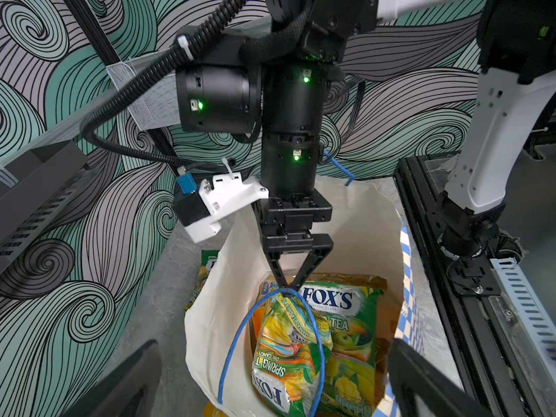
I want to know how far pixel [426, 156] is from pixel [307, 289]. (Unit: m) -> 0.591 m
Tell me if pixel [426, 156] is beyond 1 m from the camera. Return a boolean. -> false
Which one is farther, camera-wise: pixel [317, 138] or pixel [307, 289]? -> pixel [307, 289]
What distance is there between pixel [272, 112] and pixel [394, 208], in m? -> 0.169 m
Not the pixel distance, the real one: how far is pixel [267, 340] from pixel [317, 138], in m? -> 0.262 m
